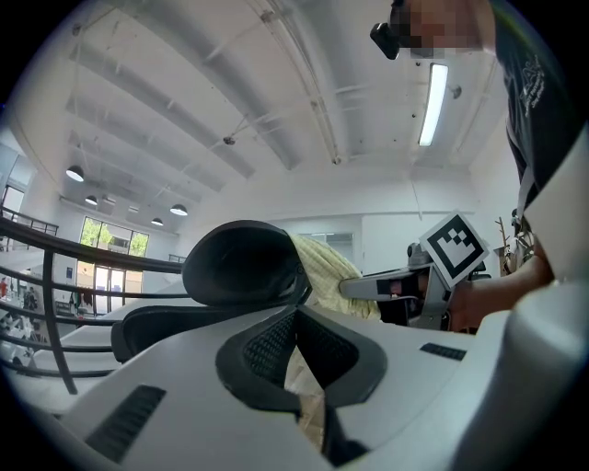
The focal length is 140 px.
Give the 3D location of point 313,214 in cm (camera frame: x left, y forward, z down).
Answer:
(-39.6, 284.9, -44.6)

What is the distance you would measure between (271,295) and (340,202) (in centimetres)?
269.0

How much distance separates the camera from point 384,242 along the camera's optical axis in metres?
2.22

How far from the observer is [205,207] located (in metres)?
4.58

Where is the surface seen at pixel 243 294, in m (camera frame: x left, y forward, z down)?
(0.090, 0.228, 0.104)

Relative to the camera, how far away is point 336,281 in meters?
0.20

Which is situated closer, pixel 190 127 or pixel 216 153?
pixel 190 127

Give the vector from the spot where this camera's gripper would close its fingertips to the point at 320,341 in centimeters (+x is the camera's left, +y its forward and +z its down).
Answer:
(-0.9, -3.6, 1.3)

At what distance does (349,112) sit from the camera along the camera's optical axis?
5.535 ft

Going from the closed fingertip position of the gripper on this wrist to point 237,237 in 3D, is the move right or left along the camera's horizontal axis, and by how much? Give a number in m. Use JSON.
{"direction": "left", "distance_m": 0.090}

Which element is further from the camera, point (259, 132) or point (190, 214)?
point (190, 214)

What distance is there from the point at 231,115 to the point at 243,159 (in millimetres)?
1243

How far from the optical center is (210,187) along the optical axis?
3.87m

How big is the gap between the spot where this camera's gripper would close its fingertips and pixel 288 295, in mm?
170

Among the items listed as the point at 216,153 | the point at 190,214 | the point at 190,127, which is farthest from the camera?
the point at 190,214

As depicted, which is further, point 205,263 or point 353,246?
point 353,246

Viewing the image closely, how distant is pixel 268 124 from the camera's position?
2.19 m

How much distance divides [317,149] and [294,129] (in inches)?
26.24

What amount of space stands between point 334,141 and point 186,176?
13.664 feet

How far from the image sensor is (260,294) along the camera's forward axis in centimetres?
24.7

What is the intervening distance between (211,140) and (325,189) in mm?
2831

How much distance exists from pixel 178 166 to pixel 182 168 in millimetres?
154

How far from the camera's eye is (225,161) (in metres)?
3.00

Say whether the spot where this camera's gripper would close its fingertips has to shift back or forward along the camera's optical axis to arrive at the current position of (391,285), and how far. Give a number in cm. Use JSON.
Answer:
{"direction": "forward", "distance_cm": 3.6}

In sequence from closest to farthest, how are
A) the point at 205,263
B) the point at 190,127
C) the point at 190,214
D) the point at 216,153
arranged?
the point at 205,263 < the point at 190,127 < the point at 216,153 < the point at 190,214

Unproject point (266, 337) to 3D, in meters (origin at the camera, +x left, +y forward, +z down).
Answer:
(0.016, 0.070, 0.059)

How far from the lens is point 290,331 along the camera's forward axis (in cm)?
9.3
